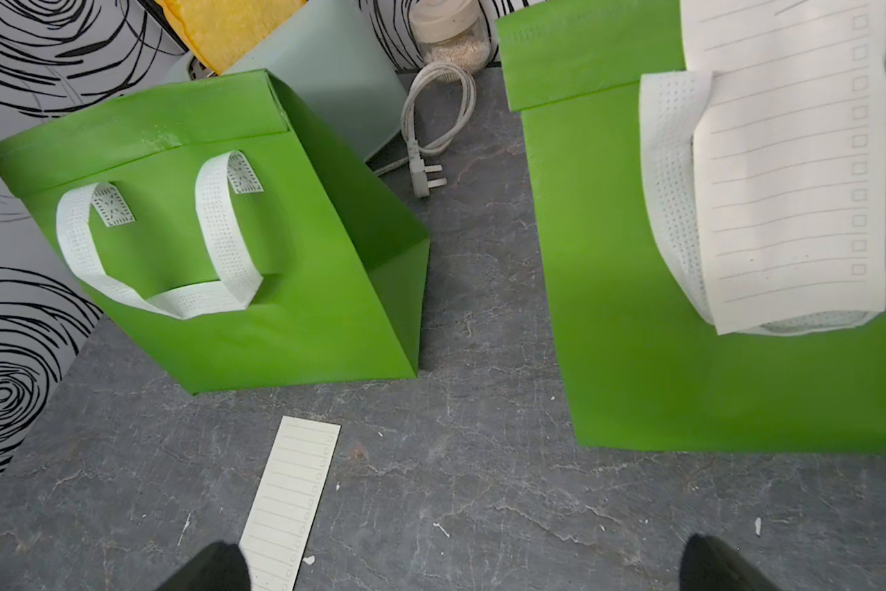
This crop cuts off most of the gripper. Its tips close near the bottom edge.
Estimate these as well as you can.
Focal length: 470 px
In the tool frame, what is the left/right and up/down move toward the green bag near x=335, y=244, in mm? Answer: The gripper should go 92 millimetres to the left and 27 millimetres down.
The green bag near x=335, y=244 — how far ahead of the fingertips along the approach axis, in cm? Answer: Looks like 24.2 centimetres.
